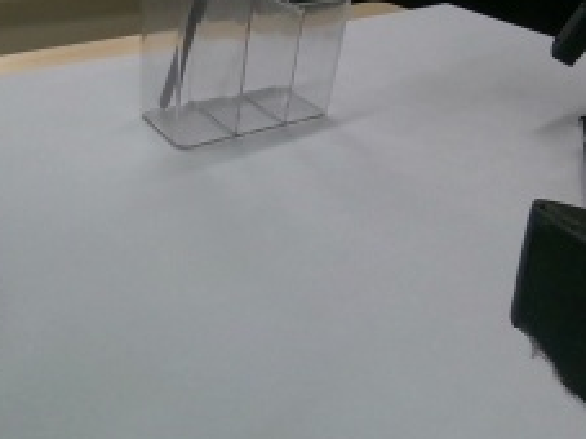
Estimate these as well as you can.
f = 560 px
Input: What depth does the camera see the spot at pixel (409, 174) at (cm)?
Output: 36.4 cm, roughly.
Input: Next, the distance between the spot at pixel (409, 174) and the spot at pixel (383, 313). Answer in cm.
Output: Looks like 13.0 cm.
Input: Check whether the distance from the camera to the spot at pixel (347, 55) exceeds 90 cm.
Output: no
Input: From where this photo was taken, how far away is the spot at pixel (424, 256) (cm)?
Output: It's 29.7 cm away.
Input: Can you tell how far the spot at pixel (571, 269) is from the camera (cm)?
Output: About 8.9 cm.
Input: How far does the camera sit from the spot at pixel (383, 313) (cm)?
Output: I'd say 25.8 cm.
